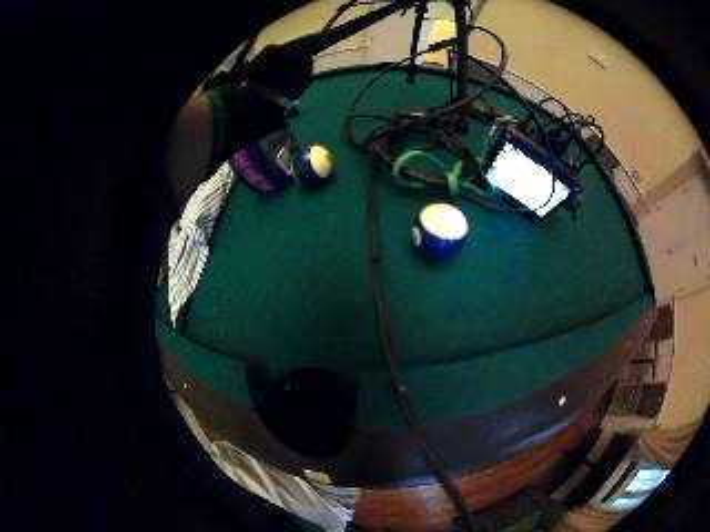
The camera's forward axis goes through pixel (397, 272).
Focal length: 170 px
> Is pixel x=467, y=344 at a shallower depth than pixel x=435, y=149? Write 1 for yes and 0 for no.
1
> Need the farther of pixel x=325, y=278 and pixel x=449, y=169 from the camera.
pixel x=449, y=169
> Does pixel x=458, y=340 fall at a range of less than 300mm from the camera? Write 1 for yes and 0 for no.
1
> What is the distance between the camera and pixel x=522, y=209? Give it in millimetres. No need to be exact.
199mm
